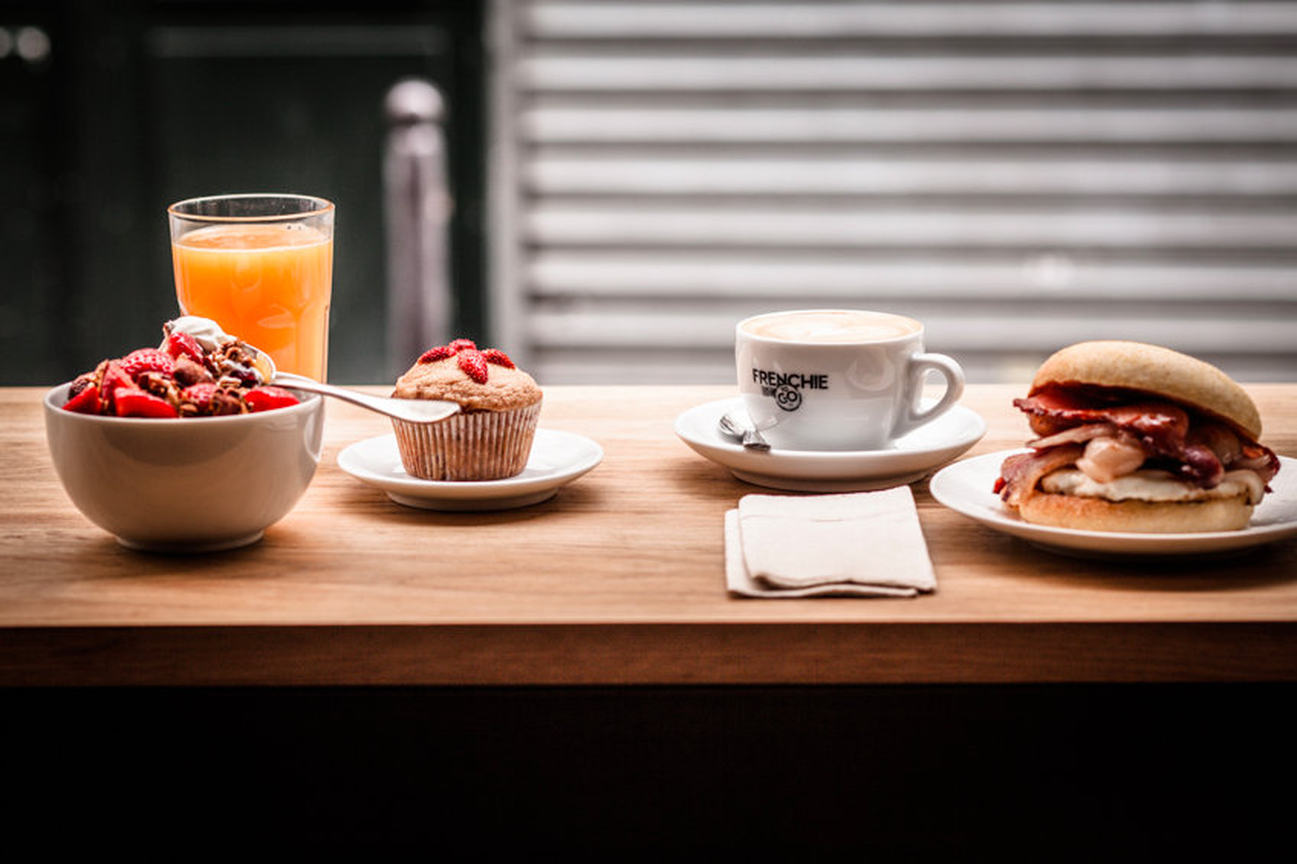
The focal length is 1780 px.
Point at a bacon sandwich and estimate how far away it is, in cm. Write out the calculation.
Position in the image: (1137, 444)
Edges: (1011, 456), (1277, 459)
Apparent size = sqrt((1277 - 1011)^2 + (459 - 456)^2) = 266 px
Physical size: about 12.6 cm
Depth = focal length * physical size / apparent size = 1780 * 12.6 / 266 = 84.3 cm
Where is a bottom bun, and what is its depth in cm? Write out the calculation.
Position in the image: (1135, 514)
Edges: (1019, 511), (1251, 514)
Apparent size = sqrt((1251 - 1019)^2 + (514 - 511)^2) = 232 px
Physical size: about 10.9 cm
Depth = focal length * physical size / apparent size = 1780 * 10.9 / 232 = 83.6 cm
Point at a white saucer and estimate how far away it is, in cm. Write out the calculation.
Position in the image: (831, 464)
Edges: (681, 439), (981, 439)
Apparent size = 981 - 681 = 300 px
Physical size: about 16.1 cm
Depth = focal length * physical size / apparent size = 1780 * 16.1 / 300 = 95.5 cm
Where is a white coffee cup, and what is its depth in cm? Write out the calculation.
Position in the image: (838, 376)
Edges: (741, 370), (961, 386)
Apparent size = sqrt((961 - 741)^2 + (386 - 370)^2) = 221 px
Physical size: about 12.0 cm
Depth = focal length * physical size / apparent size = 1780 * 12.0 / 221 = 96.7 cm
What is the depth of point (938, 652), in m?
0.772
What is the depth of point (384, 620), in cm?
77.4
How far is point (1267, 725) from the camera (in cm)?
89.7
